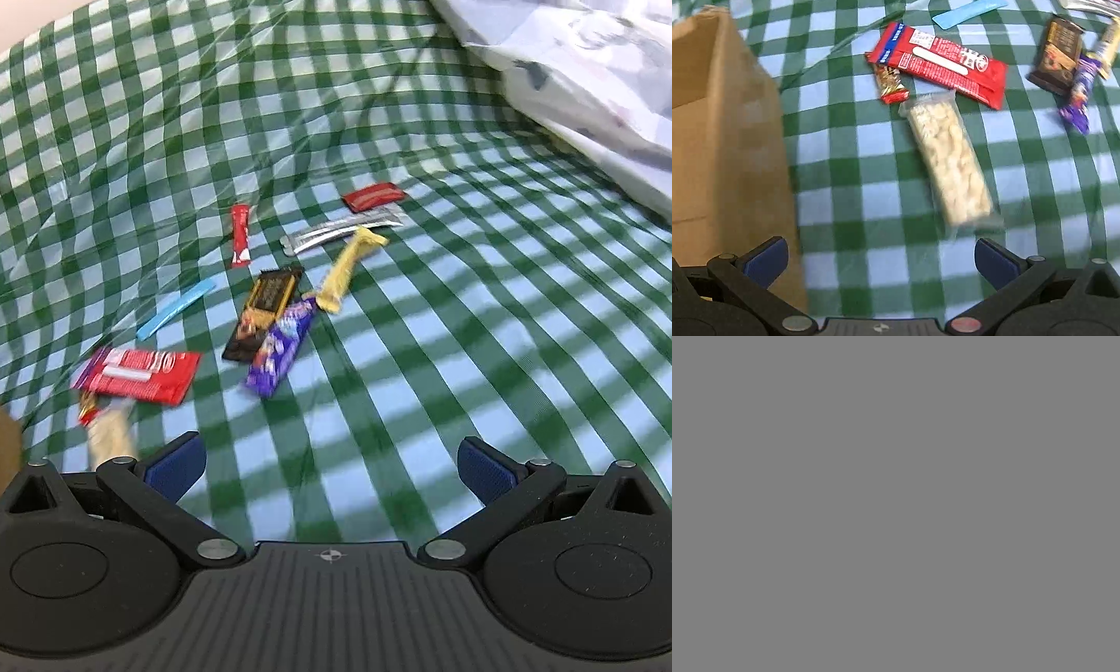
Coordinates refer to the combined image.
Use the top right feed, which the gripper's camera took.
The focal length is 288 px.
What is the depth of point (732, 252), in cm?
13.0
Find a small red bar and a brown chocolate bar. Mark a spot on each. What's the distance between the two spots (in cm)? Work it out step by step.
Small red bar: at (890, 84), depth: about 25.9 cm
Brown chocolate bar: at (1060, 57), depth: about 25.6 cm
Offset across the image: about 19.4 cm
Depth offset = 25.9 - 25.6 = 0.3 cm
Distance = sqrt(offset across the image^2 + depth offset^2) = sqrt(19.4^2 + 0.3^2) = 19.4 cm
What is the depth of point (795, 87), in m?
0.282
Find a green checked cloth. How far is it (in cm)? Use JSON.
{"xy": [853, 183], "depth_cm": 24.9}
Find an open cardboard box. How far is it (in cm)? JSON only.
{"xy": [679, 144], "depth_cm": 24.1}
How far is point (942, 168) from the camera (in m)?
0.221
